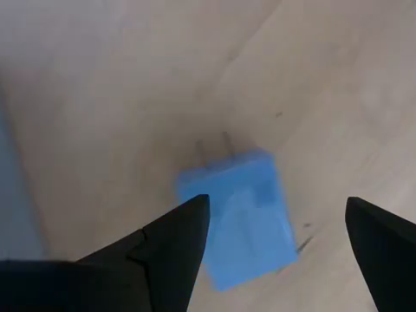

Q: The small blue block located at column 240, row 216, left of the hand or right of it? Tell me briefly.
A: From what I can see, left.
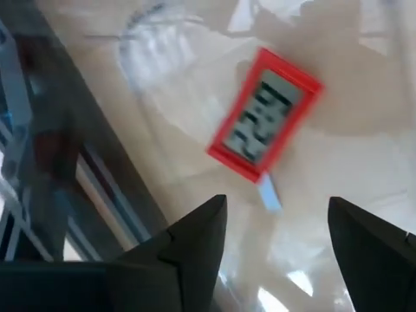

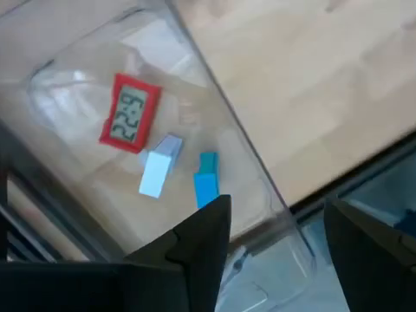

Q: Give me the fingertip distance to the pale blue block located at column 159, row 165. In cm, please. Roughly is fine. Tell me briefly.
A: I'd put it at 13 cm.
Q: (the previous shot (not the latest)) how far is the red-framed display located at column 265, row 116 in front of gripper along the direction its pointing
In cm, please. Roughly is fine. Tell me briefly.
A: Around 4 cm to go.
